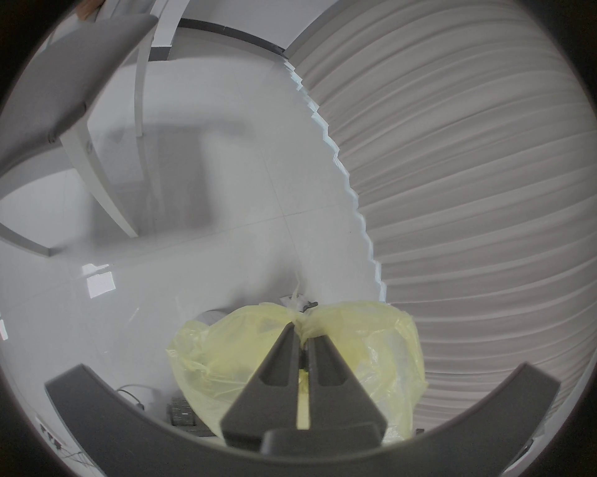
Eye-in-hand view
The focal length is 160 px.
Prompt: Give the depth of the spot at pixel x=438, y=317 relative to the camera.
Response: 87.0 cm.

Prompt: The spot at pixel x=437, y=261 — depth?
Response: 85.5 cm.

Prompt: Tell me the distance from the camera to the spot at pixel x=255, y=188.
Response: 64.5 cm.

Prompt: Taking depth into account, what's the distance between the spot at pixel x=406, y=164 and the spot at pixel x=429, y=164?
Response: 15.1 cm.

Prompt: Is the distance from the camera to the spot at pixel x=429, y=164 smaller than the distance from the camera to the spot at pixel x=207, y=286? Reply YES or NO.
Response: NO.

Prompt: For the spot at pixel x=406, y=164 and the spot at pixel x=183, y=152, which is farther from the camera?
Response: The spot at pixel x=406, y=164.

